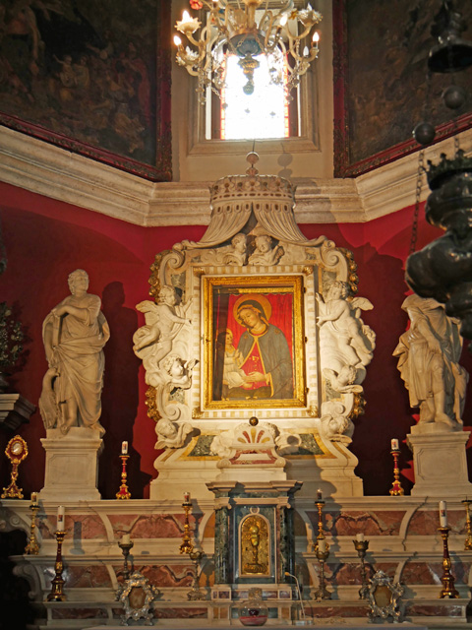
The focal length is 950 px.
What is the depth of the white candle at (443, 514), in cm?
772.3
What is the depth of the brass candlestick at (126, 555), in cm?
779.3
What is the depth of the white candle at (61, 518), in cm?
798.0
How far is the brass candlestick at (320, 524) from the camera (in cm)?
809.4
